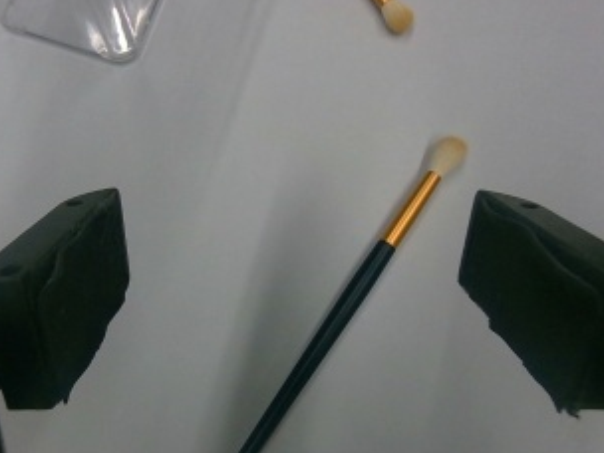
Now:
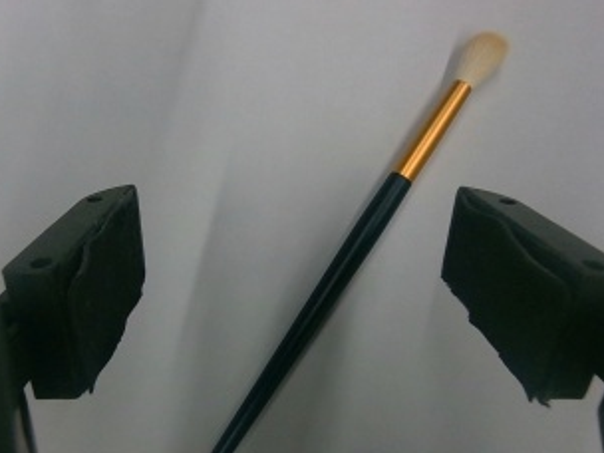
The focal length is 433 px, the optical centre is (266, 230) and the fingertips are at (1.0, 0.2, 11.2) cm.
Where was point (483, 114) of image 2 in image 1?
[452, 197]
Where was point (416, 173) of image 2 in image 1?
[398, 242]
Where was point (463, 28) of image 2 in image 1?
[433, 132]
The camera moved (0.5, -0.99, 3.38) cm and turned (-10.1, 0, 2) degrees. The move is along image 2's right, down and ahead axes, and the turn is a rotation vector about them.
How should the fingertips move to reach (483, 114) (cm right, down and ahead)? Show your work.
Match in image 1: (452, 197)
Lens distortion: small
Without the rotation = (452, 197) rotated by (10.1, 0, -2) degrees = (455, 112)
Parallax in x = 455 − 483 = -28 px
Pixels from centre = 455 − 266 = 189 px
Depth = (focal length × move right − pixels from centre × move ahead) ÷ parallax = (433 × 0.5 − 189 × 3.38) ÷ (-28) = (216.5 − 638.82) ÷ (-28) = -422.32 ÷ (-28) = 15.1 cm
Right of the camera = (x − centre x) × depth ÷ focal length = (483 − 266) × 15.1 ÷ 433 = 7.6 cm
Down from the camera = (y − centre y) × depth ÷ focal length = (114 − 230) × 15.1 ÷ 433 = -4.0 cm
From the fingertips = (right, down, depth) − fingertips = (7.6, -4.0, 15.1) − (1.0, 0.2, 11.2) = (6.6, -4.2, 3.9) cm
Between the fingers? no
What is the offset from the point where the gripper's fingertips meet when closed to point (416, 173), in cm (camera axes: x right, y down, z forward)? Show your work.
Match in image 1: (398, 242)
Lens distortion: small
Without the rotation = (398, 242) rotated by (10.1, 0, -2) degrees = (399, 161)
Parallax in x = 399 − 416 = -17 px
Pixels from centre = 399 − 266 = 133 px
Depth = (focal length × move right − pixels from centre × move ahead) ÷ parallax = (433 × 0.5 − 133 × 3.38) ÷ (-17) = (216.5 − 449.54) ÷ (-17) = -233.04 ÷ (-17) = 13.7 cm
Right of the camera = (x − centre x) × depth ÷ focal length = (416 − 266) × 13.7 ÷ 433 = 4.7 cm
Down from the camera = (y − centre y) × depth ÷ focal length = (173 − 230) × 13.7 ÷ 433 = -1.8 cm
From the fingertips = (right, down, depth) − fingertips = (4.7, -1.8, 13.7) − (1.0, 0.2, 11.2) = (3.7, -2.0, 2.5) cm
Between the fingers? no
